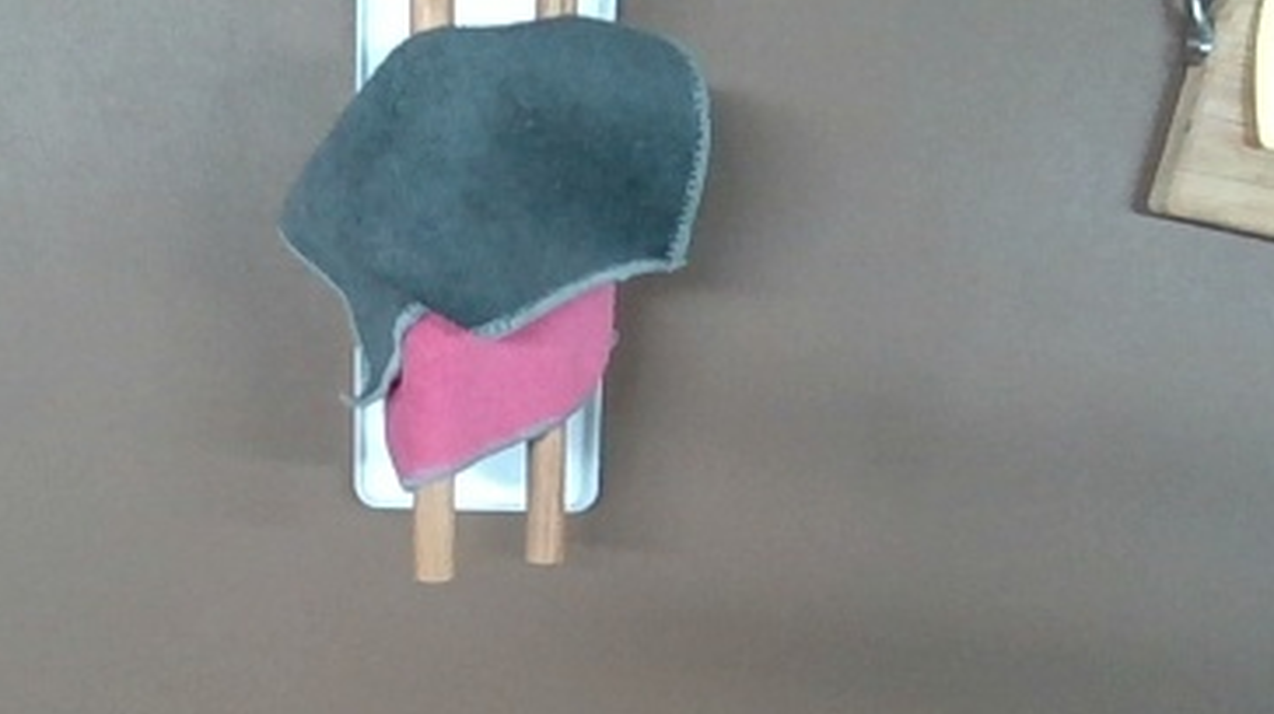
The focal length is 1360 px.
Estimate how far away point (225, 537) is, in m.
0.605
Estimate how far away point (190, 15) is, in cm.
55.8
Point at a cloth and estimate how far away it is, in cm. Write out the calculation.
Pixel: (516, 166)
Endpoints: (301, 256), (703, 84)
Span in pixels = √((703 − 301)² + (256 − 84)²) = 437 px
Actual span ≈ 14.8 cm
Distance from the camera = focal length × actual span / span in pixels = 1360 × 14.8 / 437 = 46.1 cm
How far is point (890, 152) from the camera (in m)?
0.568
